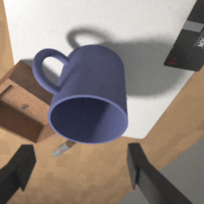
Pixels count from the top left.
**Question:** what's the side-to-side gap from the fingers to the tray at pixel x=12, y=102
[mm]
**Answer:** 142 millimeters to the left

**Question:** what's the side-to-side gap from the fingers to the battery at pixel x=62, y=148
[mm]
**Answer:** 70 millimeters to the left

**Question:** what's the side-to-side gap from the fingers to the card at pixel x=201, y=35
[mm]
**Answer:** 138 millimeters to the right

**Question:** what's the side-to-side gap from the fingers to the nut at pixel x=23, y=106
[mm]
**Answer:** 121 millimeters to the left

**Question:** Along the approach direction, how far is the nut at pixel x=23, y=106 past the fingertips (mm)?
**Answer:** About 188 millimeters

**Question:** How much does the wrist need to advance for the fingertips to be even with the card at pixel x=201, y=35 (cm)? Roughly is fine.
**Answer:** About 13 centimeters

